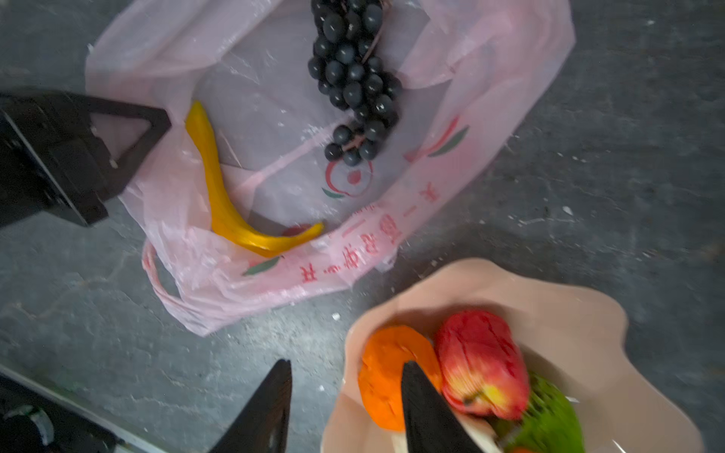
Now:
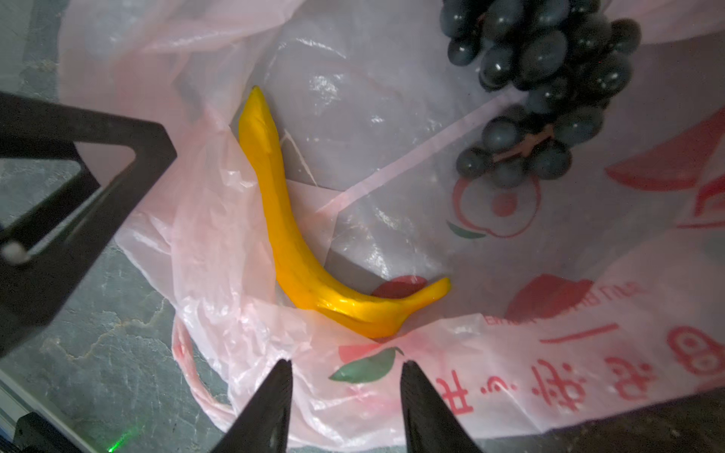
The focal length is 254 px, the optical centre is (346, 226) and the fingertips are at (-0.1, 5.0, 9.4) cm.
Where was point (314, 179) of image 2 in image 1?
[239, 163]
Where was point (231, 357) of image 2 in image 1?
[178, 261]
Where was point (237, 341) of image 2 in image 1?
[182, 253]
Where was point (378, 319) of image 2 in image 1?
[278, 248]
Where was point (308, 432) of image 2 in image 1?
[223, 299]
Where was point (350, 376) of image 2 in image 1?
[252, 272]
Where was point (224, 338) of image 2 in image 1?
[174, 250]
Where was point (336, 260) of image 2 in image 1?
[255, 217]
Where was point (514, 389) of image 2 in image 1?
[340, 269]
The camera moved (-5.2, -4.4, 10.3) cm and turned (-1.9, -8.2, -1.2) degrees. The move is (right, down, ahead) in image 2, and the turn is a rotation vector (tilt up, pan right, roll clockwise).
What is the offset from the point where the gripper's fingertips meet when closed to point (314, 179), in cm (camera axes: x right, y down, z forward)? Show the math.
Match in image 1: (239, 163)
Lens distortion: small
With the camera's turn undone = (239, 163) rotated by (1.9, 8.2, 1.2) degrees = (280, 155)
Shift in x = 280 - 314 = -34 px
Pixels from centre = 280 - 346 = -66 px
Depth = (focal length * move right - pixels from centre * move ahead) / shift = (254 * (-5.2) - (-66) * 10.3) / (-34) = (-1320.8 - (-679.8)) / (-34) = -641 / (-34) = 18.9 cm
Right of the camera ~ -2.4 cm
Down from the camera ~ -3.3 cm
From the fingertips = (right, down, depth) - fingertips = (-2.4, -3.3, 18.9) - (-0.1, 5.0, 9.4) = (-2.3, -8.3, 9.5) cm
If I closed now, would that point be between the fingertips? no
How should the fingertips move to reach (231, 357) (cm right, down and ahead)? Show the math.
Match in image 1: (178, 261)
Lens distortion: small
With the camera's turn undone = (178, 261) rotated by (1.9, 8.2, 1.2) degrees = (226, 247)
Shift in y = 247 - 357 = -110 px
Pixels from centre = 247 - 226 = 21 px
Depth = (focal length * move down - pixels from centre * move ahead) / shift = (254 * (-4.4) - 21 * 10.3) / (-110) = (-1117.6 - 216.3) / (-110) = -1333.9 / (-110) = 12.1 cm
Right of the camera ~ -5.5 cm
Down from the camera ~ 5.9 cm
From the fingertips = (right, down, depth) - fingertips = (-5.5, 5.9, 12.1) - (-0.1, 5.0, 9.4) = (-5.4, 0.9, 2.7) cm
If I closed now, would that point be between the fingertips? no
